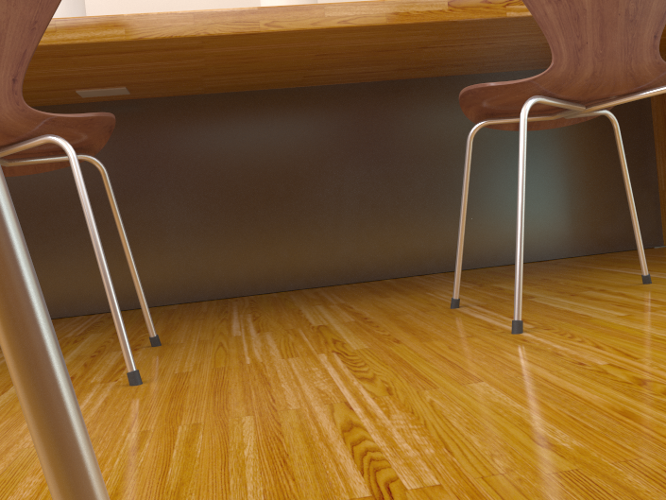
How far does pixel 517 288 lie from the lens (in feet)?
4.14

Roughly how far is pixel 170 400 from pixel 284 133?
1.35 metres

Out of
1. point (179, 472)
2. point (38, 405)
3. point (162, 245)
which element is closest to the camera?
point (38, 405)

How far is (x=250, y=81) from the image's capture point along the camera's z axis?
215cm

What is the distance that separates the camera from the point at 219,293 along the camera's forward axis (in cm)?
231

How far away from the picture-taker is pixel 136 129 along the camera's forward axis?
7.44 ft

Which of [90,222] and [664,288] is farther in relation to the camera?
[664,288]

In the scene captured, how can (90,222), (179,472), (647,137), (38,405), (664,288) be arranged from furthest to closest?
(647,137)
(664,288)
(90,222)
(179,472)
(38,405)

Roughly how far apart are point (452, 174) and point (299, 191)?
1.44ft

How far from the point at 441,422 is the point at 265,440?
17 centimetres

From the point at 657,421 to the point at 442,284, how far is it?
1.33 m

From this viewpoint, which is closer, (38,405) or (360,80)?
(38,405)

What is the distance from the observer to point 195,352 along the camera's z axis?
1.43m

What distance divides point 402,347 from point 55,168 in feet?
2.32

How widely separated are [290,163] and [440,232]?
468 mm

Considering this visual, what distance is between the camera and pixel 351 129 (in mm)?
2336

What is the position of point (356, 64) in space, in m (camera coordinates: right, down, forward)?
(0.06, -0.45, 2.03)

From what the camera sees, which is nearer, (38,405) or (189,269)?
(38,405)

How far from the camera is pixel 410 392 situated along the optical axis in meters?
0.95

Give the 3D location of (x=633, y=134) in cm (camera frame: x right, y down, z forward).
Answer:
(90, -34, 244)

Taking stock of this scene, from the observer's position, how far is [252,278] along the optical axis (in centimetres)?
232

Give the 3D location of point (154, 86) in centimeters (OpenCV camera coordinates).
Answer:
(-44, -40, 209)

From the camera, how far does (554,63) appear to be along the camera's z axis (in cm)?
129
